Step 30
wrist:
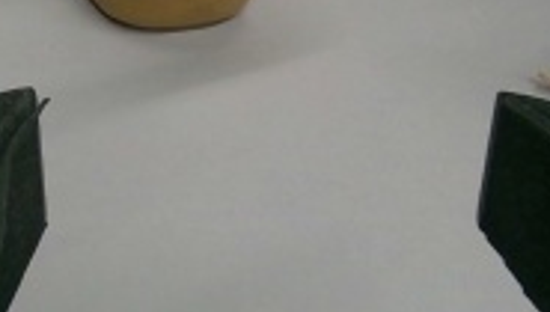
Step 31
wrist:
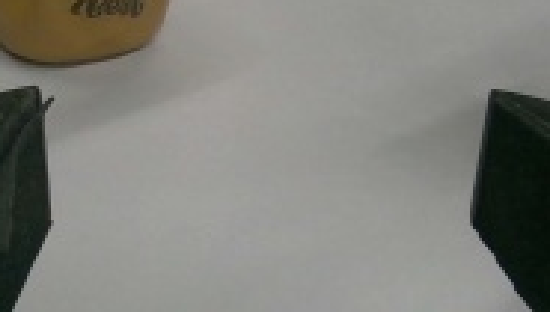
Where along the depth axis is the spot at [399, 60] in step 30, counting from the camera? About 32.7 cm from the camera.
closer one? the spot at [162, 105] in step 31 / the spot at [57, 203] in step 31 That's the spot at [57, 203] in step 31.
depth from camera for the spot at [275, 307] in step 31 It's about 22.0 cm away.
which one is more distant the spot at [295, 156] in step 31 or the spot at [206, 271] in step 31 Looks like the spot at [295, 156] in step 31.
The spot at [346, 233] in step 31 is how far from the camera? It's 25.5 cm away.
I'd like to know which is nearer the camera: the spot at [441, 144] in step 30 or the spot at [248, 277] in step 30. The spot at [248, 277] in step 30 is in front.
